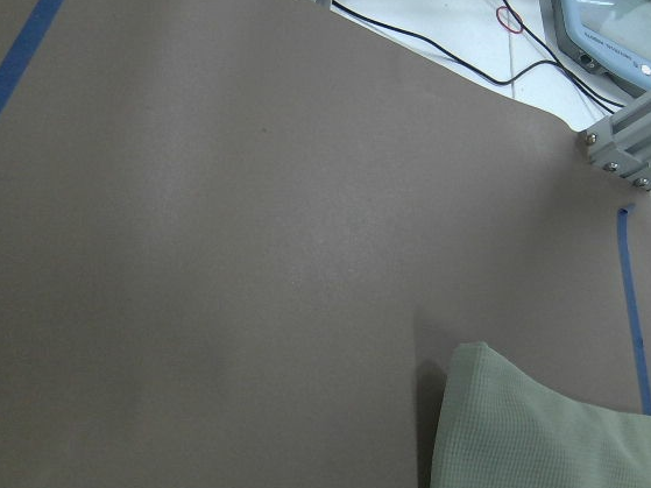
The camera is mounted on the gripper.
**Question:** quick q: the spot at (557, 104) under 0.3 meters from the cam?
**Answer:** no

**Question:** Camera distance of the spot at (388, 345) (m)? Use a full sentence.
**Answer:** Looking through the camera, the spot at (388, 345) is about 0.275 meters away.

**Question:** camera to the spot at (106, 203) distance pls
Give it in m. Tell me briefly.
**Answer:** The spot at (106, 203) is at a depth of 0.238 meters.

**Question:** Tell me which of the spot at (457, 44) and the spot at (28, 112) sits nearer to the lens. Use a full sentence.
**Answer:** Of the two, the spot at (457, 44) and the spot at (28, 112), the one nearest the camera is the spot at (28, 112).

